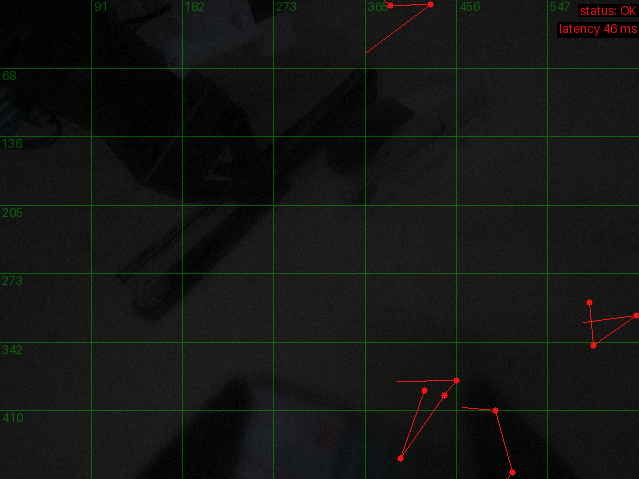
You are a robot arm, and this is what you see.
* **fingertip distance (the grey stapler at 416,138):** 0.186 meters.
